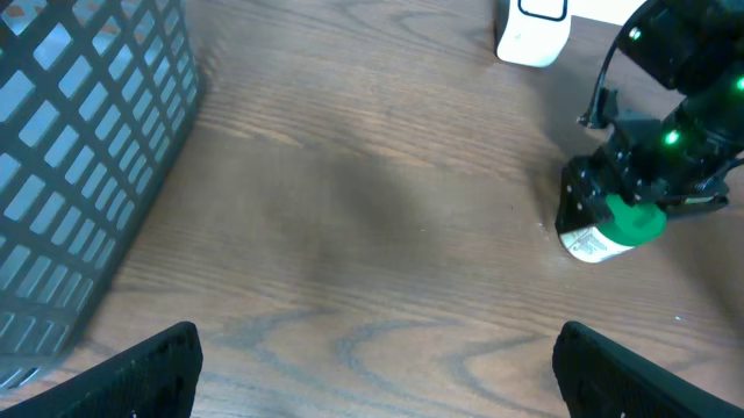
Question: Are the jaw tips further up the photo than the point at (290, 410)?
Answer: Yes.

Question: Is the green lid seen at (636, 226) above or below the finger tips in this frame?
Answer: In the frame, the green lid seen at (636, 226) is above the finger tips.

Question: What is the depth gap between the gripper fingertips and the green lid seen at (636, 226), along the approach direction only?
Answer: 23.8 centimeters in the pointing direction.

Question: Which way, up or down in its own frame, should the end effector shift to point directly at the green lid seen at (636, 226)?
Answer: It's down in the gripper's frame.

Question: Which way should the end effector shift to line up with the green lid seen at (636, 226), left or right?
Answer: Confirmed: right.

